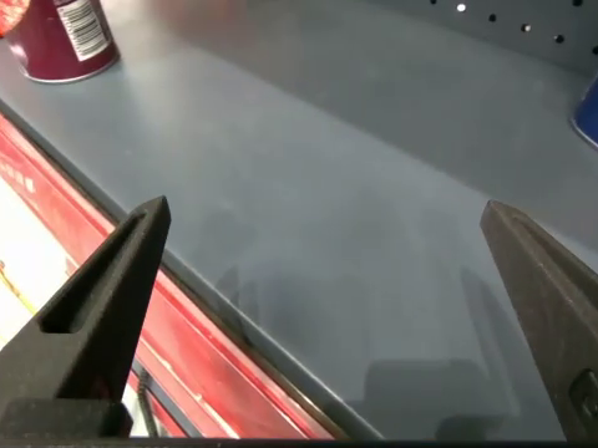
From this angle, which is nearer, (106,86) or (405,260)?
(405,260)

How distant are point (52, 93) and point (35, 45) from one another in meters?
0.034

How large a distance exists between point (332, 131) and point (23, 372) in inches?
9.23

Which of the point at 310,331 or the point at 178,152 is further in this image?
the point at 178,152

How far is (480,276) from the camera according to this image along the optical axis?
196 mm

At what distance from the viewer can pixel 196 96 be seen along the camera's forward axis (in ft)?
0.998

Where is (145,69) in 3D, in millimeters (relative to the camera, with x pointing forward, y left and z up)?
(332, 126, 127)

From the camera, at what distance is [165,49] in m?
0.354

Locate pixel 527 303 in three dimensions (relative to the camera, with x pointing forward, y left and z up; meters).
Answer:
(0.099, -0.056, -0.019)

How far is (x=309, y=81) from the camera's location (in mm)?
316

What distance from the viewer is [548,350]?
91mm

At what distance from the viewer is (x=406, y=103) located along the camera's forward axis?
295mm

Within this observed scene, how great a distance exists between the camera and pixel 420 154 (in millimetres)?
257

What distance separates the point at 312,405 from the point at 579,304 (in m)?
0.110

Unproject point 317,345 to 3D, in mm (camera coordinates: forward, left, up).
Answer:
(174, -8, -52)

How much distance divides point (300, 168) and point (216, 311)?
0.336 feet

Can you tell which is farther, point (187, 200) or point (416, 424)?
point (187, 200)

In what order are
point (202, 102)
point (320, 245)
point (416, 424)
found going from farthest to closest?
1. point (202, 102)
2. point (320, 245)
3. point (416, 424)

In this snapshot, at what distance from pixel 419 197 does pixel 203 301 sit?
131 mm

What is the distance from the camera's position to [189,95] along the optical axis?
306 mm

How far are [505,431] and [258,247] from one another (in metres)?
0.132

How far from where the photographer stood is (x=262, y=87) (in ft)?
1.019

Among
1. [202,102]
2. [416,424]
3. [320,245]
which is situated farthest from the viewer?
[202,102]
